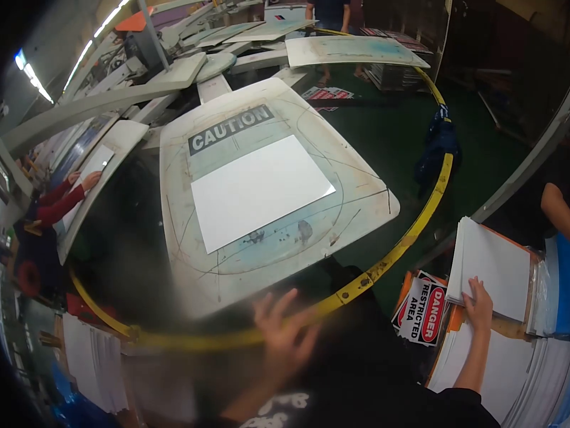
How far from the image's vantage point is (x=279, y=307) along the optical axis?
0.29m

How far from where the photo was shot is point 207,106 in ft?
2.84

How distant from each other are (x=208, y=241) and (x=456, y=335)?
26.48 inches

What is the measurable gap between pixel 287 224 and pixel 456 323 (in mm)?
515

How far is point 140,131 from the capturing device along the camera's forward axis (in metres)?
0.92

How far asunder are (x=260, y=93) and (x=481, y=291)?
103.2 cm

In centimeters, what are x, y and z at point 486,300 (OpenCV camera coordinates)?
(46.2, 20.5, 31.4)

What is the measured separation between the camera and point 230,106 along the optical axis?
820 millimetres

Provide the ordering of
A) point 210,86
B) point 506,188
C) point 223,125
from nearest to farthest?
point 506,188 < point 223,125 < point 210,86

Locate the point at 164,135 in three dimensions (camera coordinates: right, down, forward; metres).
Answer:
(-0.554, -0.350, 0.832)

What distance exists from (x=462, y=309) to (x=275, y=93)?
100.0 cm

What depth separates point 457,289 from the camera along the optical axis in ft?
1.34

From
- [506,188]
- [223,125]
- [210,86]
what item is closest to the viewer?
[506,188]

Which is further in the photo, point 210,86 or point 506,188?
point 210,86

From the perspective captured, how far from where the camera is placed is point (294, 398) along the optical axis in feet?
0.75

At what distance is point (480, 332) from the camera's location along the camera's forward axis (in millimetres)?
274

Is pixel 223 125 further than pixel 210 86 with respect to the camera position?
No

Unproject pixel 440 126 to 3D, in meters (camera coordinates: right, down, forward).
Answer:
(0.778, -0.463, 0.846)

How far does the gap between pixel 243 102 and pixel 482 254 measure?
40.32 inches

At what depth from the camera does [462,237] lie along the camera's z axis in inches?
18.74

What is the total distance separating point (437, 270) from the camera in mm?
1371

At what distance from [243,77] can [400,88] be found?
1.61 m
